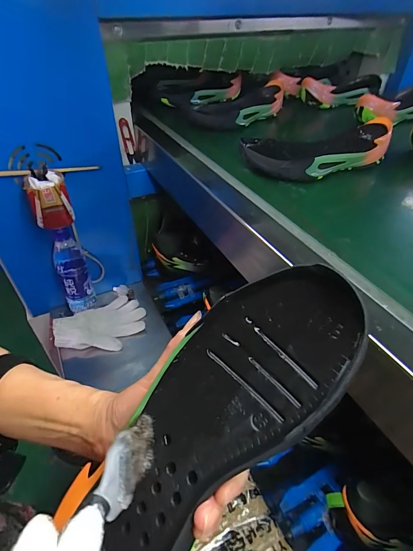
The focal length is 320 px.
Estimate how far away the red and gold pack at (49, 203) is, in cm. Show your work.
Edges: (48, 170), (64, 228)
Real size ~ 10.8 cm
Size in pixels = sqrt((64 - 48)**2 + (228 - 170)**2) = 60 px
Depth = focal length * real size / size in pixels = 320 * 10.8 / 60 = 57.6 cm
